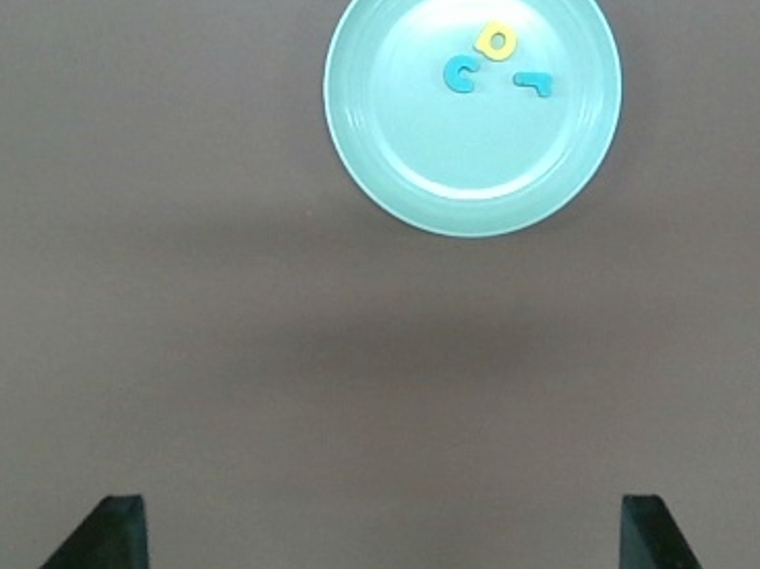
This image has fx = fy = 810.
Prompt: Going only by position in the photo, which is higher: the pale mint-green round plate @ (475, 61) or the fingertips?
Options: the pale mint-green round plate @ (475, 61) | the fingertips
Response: the pale mint-green round plate @ (475, 61)

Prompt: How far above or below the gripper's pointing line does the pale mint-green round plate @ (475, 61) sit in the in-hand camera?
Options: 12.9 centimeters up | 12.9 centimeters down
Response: 12.9 centimeters up

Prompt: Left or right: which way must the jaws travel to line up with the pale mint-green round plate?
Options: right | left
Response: right

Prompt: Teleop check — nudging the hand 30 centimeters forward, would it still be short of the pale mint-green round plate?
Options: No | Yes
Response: Yes

